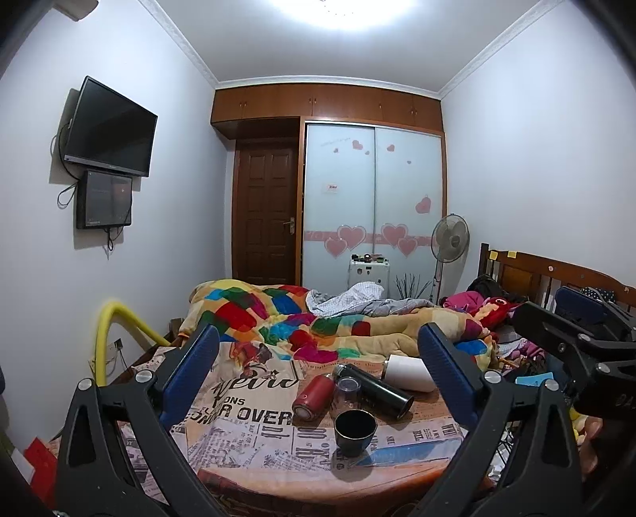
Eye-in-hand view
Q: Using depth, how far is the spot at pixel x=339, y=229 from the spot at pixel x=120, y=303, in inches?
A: 78.9 inches.
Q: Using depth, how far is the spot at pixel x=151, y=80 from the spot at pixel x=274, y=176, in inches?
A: 77.4 inches.
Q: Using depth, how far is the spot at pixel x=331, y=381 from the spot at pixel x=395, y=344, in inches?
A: 17.6 inches.
